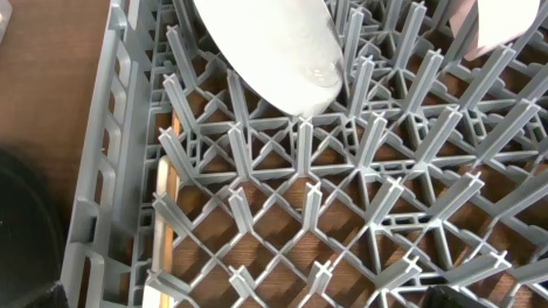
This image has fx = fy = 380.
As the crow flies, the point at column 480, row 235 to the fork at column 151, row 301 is 282 mm.
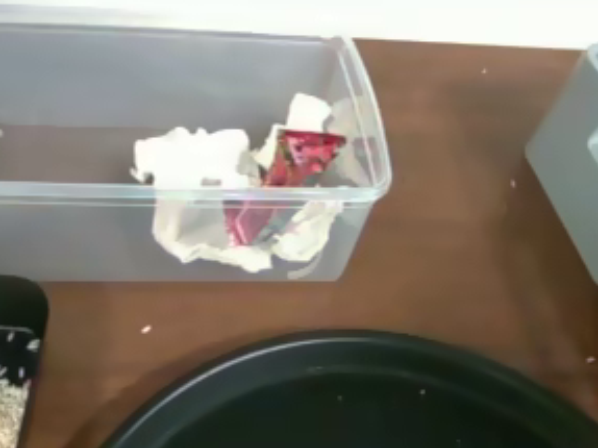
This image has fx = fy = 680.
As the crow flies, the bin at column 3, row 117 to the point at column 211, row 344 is 252 mm.
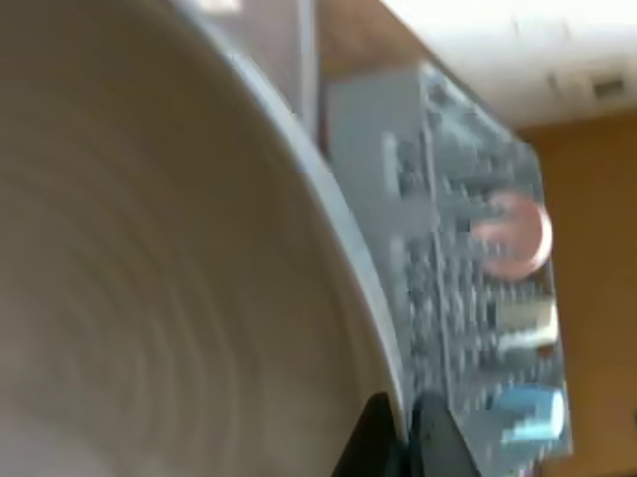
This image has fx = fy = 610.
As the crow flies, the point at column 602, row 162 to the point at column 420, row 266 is 700 mm.
